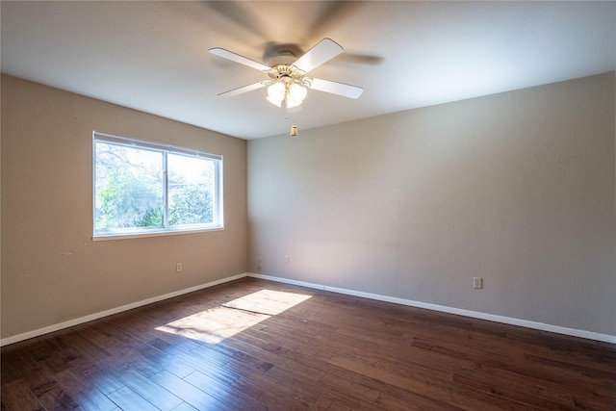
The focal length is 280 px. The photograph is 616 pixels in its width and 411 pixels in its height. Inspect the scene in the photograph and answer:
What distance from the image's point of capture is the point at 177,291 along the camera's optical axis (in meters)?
3.69

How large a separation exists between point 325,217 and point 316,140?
1126 mm

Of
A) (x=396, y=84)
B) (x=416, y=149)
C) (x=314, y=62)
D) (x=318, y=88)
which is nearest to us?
(x=314, y=62)

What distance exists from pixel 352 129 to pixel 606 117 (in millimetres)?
2396

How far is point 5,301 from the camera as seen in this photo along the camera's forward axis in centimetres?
236

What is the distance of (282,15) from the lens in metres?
1.67

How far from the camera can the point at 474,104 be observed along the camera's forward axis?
2.94 m

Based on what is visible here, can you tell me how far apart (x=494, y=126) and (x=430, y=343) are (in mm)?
2230

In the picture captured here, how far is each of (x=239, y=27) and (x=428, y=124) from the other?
233 cm

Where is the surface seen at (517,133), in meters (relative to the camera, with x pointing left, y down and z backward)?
(-2.08, -0.72, -2.74)

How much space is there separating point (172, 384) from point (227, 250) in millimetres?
2631

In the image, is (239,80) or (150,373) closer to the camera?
(150,373)

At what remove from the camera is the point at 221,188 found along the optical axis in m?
4.34

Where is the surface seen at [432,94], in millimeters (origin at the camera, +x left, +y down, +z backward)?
(-1294, -1149, -2859)

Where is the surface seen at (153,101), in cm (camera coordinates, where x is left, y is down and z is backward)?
(168, -113, -299)

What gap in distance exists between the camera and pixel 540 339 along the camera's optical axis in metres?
2.44

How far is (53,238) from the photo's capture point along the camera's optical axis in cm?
263

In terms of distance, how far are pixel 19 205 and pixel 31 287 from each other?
2.44 feet

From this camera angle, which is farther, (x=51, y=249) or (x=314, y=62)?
(x=51, y=249)

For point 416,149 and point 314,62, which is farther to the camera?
point 416,149

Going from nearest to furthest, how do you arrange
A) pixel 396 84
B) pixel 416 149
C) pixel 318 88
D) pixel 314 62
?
pixel 314 62 → pixel 318 88 → pixel 396 84 → pixel 416 149

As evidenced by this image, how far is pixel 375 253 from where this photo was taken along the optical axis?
3516mm

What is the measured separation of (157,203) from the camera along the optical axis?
3.56 metres
